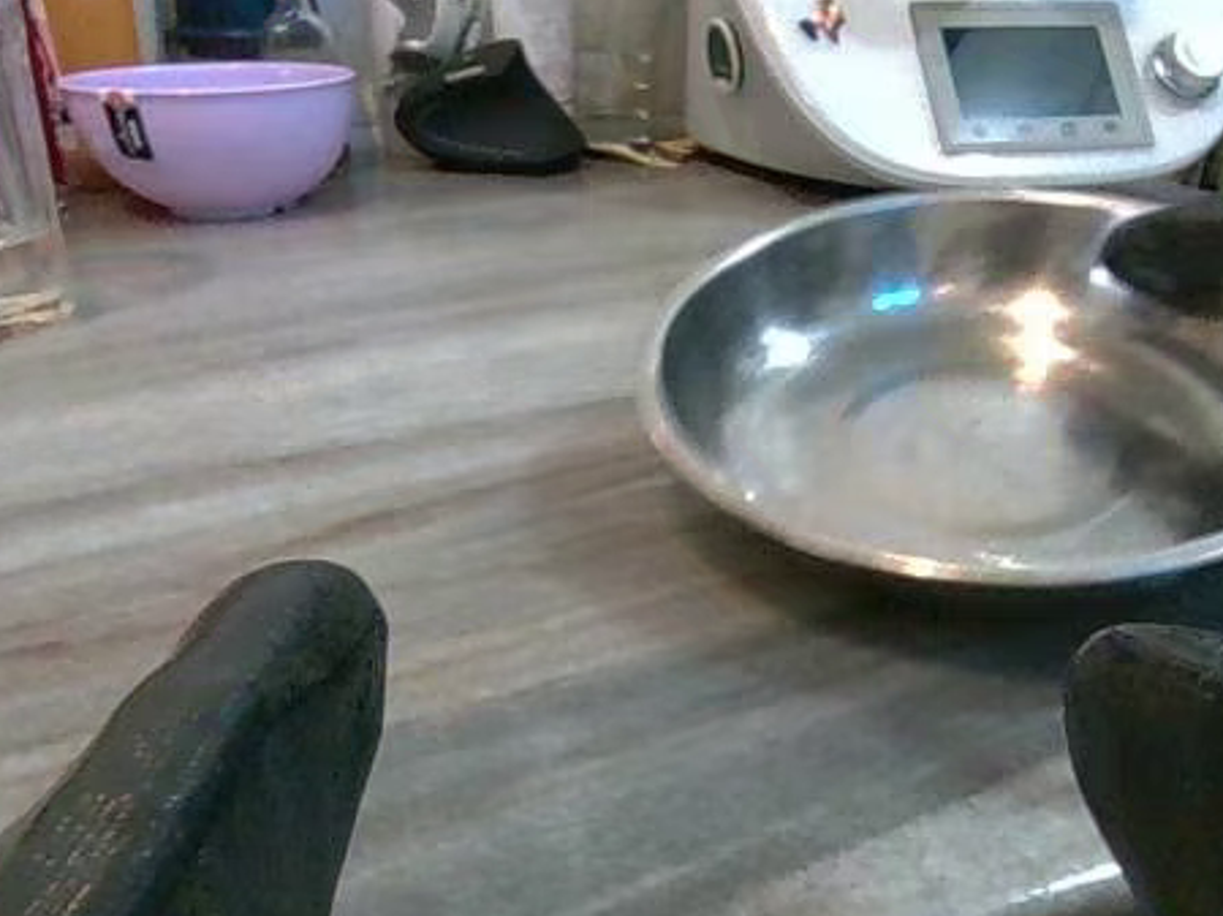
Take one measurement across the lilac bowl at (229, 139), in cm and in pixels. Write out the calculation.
Physical span ~ 11.7 cm
Opposite edges: (84, 145), (345, 136)
Apparent span = sqrt((345 - 84)**2 + (145 - 136)**2) = 261 px
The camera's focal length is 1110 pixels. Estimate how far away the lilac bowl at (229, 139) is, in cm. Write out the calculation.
Distance = focal length * physical span / apparent span = 1110 * 11.7 / 261 = 49.8 cm
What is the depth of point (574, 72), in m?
0.688
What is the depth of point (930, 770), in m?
0.175
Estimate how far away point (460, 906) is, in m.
0.151
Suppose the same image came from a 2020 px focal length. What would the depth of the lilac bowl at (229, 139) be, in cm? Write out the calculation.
Distance = focal length * physical span / apparent span = 2020 * 11.7 / 261 = 90.6 cm
